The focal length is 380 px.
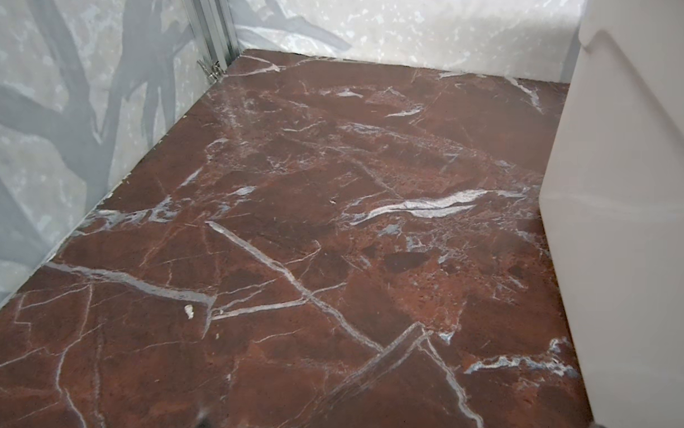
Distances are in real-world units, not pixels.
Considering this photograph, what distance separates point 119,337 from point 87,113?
0.209 metres

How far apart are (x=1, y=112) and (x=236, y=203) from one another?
6.28 inches

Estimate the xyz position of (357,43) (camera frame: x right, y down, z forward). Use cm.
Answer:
(2.1, -17.7, 43.4)

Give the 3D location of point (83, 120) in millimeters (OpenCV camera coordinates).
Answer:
(-201, -68, 339)

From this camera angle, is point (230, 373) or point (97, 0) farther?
point (97, 0)

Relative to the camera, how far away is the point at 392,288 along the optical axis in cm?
21.2

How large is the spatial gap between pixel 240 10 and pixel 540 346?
17.20 inches

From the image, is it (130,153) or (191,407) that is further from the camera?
(130,153)

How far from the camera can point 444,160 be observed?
11.20 inches

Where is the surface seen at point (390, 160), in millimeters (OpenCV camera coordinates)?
(39, -38, 289)

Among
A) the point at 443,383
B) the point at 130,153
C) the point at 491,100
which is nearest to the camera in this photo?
the point at 443,383

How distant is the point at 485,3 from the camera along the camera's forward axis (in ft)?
1.210

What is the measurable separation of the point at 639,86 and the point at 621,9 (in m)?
0.032

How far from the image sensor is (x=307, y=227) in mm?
250

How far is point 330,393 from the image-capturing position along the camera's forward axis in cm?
17.6

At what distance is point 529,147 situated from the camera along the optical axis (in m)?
0.288

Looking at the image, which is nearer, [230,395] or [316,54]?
[230,395]

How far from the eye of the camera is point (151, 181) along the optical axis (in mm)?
292

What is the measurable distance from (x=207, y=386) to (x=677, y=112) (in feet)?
0.693

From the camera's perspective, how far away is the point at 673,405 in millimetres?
100

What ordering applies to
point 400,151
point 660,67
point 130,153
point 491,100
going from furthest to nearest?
point 130,153 → point 491,100 → point 400,151 → point 660,67

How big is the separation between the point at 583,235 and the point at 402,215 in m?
0.113

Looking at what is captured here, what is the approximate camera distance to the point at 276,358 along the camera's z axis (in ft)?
0.628
